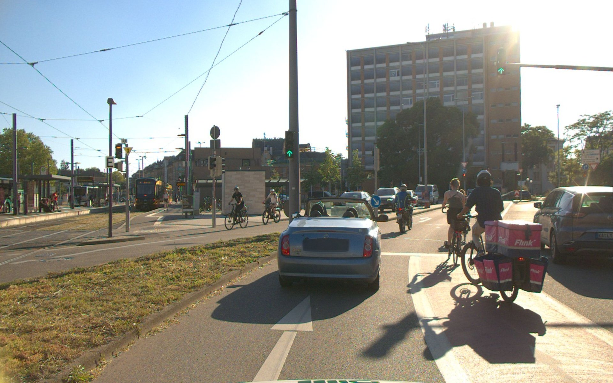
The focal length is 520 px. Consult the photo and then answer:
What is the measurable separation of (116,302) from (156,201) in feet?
167

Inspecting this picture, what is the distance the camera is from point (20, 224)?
29.4 meters

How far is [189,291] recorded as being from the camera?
24.2 ft

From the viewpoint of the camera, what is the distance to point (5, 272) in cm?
1060

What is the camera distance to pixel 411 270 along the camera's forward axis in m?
10.3

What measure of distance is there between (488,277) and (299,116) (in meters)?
9.95

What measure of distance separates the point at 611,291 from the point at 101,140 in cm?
1576

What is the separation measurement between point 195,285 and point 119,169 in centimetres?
1500

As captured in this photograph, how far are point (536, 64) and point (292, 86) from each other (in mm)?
8007

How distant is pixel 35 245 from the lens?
16.9 meters

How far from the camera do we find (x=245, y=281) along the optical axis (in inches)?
337

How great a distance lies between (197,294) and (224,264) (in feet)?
9.55

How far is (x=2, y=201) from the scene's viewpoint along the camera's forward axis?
40232mm

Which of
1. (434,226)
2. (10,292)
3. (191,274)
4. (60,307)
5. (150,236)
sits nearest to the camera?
(60,307)

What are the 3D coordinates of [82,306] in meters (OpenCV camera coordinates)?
(-2.80, 1.38, 6.31)

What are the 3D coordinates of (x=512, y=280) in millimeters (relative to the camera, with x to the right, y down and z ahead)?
(2722, 1183, 6984)

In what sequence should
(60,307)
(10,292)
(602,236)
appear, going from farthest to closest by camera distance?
(602,236)
(10,292)
(60,307)

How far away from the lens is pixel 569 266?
10924 mm

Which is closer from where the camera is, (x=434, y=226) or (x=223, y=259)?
(x=223, y=259)

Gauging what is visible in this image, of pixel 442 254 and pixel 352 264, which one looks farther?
pixel 442 254

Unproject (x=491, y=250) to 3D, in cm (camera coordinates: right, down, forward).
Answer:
(267, 88, 764)

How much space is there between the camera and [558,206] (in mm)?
11682
